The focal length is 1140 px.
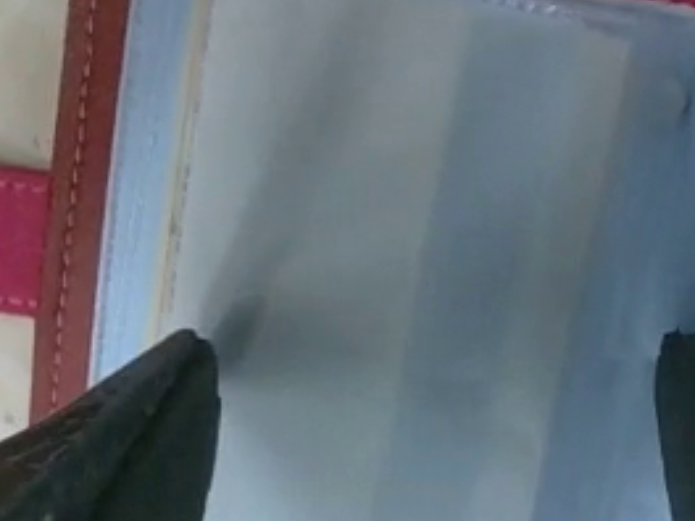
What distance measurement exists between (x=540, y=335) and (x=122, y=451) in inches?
2.51

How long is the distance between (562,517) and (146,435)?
6.8 centimetres

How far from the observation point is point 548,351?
0.504ft

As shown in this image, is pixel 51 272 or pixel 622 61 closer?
pixel 622 61

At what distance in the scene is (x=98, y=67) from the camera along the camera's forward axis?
0.157 metres

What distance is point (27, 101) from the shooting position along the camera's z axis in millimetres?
162

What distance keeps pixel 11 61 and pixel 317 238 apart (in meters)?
0.049

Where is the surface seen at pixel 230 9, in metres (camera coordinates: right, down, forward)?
(-0.015, -0.033, 0.151)

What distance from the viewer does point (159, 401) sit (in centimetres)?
12.3

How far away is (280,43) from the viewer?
150 millimetres

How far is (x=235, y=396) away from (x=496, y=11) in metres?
0.065

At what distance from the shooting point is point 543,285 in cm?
15.1

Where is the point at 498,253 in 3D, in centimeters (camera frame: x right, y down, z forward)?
(2.0, -0.1, 15.1)

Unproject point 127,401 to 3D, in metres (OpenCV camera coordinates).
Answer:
(-0.022, 0.014, 0.118)

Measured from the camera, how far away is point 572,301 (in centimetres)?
15.1

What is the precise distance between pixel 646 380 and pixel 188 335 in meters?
0.061

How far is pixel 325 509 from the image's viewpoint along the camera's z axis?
0.166m

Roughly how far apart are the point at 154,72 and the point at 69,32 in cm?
1.3

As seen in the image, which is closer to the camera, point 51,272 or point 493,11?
point 493,11

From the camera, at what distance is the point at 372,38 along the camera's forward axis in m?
0.148
